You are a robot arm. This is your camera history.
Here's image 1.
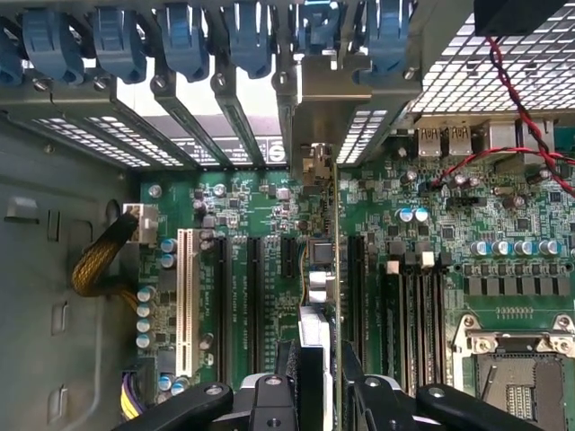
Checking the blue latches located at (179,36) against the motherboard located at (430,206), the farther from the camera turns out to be the motherboard.
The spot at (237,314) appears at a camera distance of 0.22 m.
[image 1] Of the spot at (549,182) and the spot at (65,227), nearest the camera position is the spot at (65,227).
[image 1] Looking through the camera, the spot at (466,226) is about 0.22 m away.
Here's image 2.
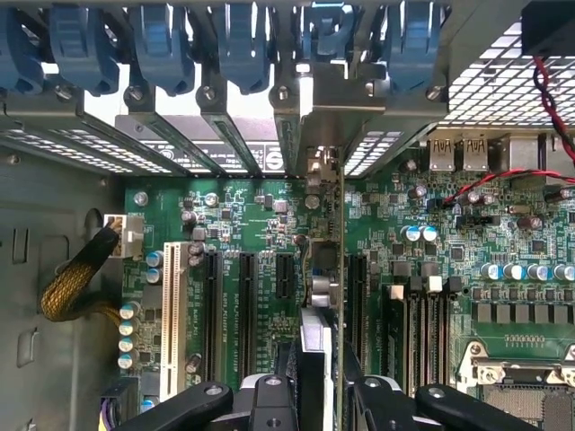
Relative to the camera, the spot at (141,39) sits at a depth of 0.08 m.
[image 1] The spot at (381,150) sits 0.22 m from the camera.
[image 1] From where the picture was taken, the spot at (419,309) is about 0.21 m away.
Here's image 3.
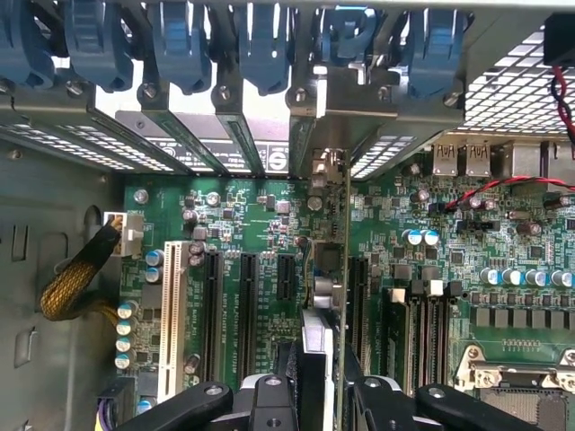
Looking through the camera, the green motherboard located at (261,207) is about 0.20 m away.
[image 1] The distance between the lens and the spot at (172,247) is 0.22 m.
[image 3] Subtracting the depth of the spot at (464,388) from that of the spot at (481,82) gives -0.08 m.
